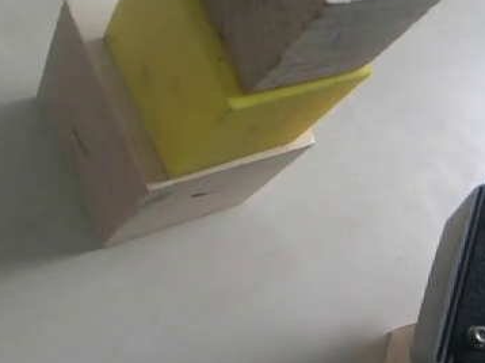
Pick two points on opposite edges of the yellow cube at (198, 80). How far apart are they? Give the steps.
Physical span ≈ 8.0 cm
Opposite edges: (108, 27), (296, 137)
Span in the image = √((296 - 108)² + (137 - 27)²) = 218 px
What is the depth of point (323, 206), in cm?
37.8
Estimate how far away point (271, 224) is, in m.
0.359
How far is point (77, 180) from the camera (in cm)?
30.6
